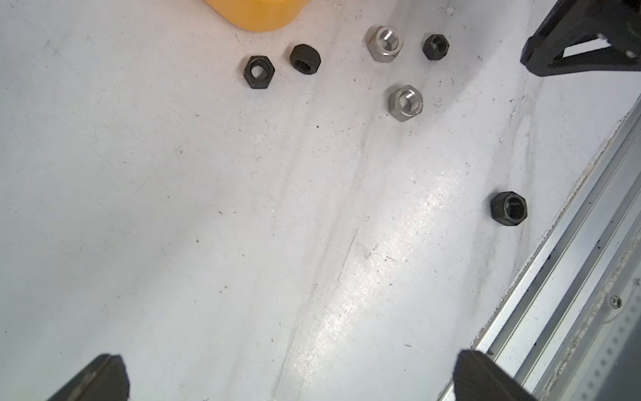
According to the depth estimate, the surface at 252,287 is 252mm from the camera.
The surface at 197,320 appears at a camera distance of 240mm.
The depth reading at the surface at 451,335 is 301mm.
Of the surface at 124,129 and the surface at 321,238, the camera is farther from the surface at 321,238.
